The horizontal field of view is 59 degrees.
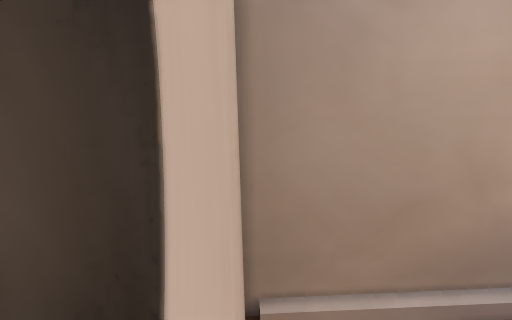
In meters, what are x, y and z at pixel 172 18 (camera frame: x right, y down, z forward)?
(-0.004, -0.007, 0.024)

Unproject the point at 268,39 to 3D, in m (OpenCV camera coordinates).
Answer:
(0.027, -0.260, 0.978)

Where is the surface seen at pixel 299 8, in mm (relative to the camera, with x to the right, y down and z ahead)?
(90, -314, 940)

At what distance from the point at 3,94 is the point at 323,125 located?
1044 millimetres

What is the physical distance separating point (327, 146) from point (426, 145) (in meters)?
0.258

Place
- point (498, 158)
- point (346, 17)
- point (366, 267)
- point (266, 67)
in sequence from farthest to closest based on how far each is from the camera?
point (366, 267) → point (498, 158) → point (266, 67) → point (346, 17)

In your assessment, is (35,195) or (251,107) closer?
(35,195)

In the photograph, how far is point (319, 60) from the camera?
1014mm

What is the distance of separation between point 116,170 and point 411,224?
1284 mm

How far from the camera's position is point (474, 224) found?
136.5 centimetres

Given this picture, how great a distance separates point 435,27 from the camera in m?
0.979

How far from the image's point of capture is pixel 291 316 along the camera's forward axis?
1509 millimetres

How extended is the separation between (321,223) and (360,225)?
11.8 centimetres

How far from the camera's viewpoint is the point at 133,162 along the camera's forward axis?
226 millimetres

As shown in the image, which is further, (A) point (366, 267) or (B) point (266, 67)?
(A) point (366, 267)

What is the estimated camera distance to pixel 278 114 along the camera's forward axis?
3.593ft

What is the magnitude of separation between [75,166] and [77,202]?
0.038 feet

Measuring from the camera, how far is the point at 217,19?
0.268 ft

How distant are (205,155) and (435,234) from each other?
1.468m

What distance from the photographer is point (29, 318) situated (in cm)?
11.2

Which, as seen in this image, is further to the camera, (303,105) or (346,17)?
(303,105)

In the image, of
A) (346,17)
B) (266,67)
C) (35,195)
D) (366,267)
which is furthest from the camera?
(366,267)

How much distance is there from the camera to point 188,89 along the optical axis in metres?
0.030
